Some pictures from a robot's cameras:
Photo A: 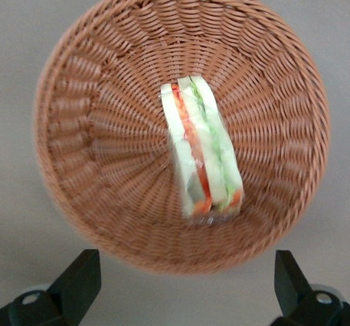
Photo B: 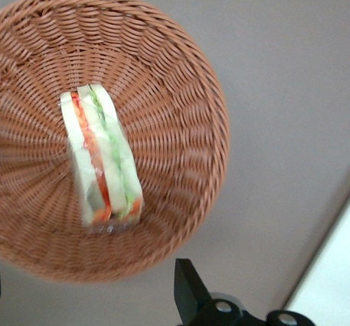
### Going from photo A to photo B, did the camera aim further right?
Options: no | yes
yes

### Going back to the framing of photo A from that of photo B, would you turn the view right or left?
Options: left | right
left

